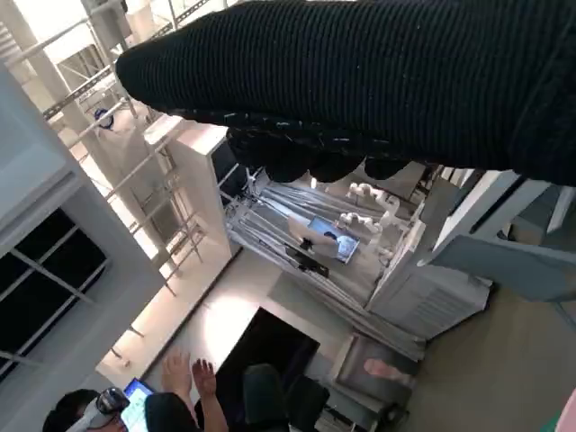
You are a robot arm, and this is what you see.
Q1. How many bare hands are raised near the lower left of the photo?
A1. There are two bare hands.

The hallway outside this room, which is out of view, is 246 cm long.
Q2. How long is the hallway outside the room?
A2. 246 cm

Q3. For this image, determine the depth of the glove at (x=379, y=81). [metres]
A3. 0.060

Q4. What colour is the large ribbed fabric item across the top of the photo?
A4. Black

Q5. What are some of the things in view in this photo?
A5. Ribbed fabric, bare hands, a lit screen, a cluttered table, metal railings

